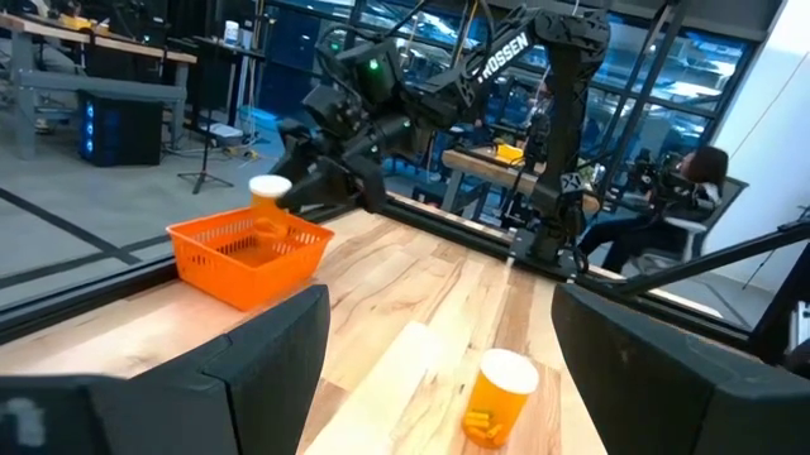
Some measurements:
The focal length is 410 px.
[request] Hey, can you tell whether the basket at (248, 271) is left or right of the gripper in this picture?
[reply] Left.
[request] Does a move to the right take the gripper away from the white cap at (268, 185)? Reply YES or NO.
[reply] YES.
[request] The basket at (248, 271) remains still. In the picture, must the white cap at (268, 185) travel down or up to get to it?
[reply] Down.
